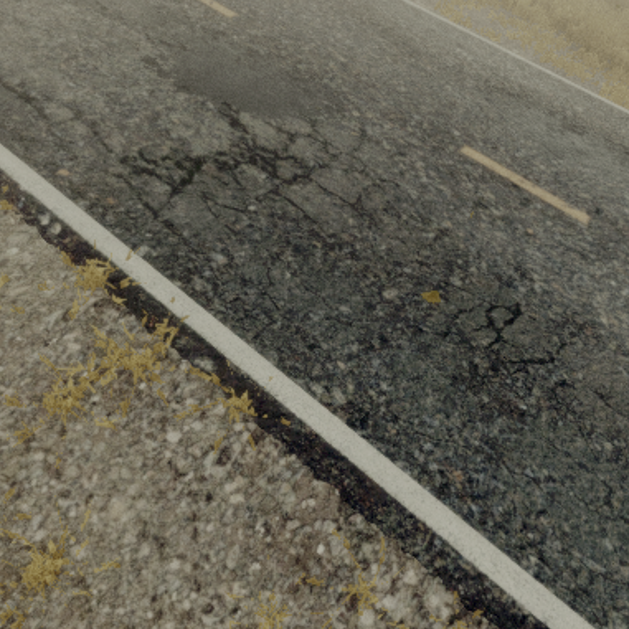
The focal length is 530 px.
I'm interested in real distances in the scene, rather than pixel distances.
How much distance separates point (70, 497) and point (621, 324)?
4.33 meters

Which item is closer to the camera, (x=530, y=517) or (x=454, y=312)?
(x=530, y=517)

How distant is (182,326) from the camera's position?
3.74 metres

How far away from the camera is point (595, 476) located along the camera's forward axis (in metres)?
3.64

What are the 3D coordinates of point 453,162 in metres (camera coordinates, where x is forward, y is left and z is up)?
(5.49, -1.49, 1.64)

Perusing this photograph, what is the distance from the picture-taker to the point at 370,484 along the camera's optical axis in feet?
11.0

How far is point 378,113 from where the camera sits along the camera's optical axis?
19.0ft

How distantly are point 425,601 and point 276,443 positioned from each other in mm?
1205

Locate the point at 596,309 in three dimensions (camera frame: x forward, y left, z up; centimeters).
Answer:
(456, -244, 6)

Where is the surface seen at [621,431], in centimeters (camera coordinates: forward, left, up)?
(388, -220, -82)

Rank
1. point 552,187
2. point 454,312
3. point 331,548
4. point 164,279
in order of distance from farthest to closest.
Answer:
point 552,187 > point 454,312 > point 164,279 > point 331,548

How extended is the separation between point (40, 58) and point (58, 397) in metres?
3.84

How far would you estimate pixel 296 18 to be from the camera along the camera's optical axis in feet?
22.6

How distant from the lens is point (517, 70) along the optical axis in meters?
7.61

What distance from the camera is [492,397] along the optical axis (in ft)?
12.6

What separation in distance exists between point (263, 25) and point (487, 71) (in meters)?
3.28

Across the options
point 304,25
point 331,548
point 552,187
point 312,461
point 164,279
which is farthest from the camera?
point 304,25

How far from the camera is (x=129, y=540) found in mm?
3029

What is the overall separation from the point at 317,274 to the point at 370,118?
248 centimetres

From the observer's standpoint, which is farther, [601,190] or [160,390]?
[601,190]

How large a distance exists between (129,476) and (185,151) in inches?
114

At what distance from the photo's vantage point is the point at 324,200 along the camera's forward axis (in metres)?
4.71

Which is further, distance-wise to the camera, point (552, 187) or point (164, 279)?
point (552, 187)
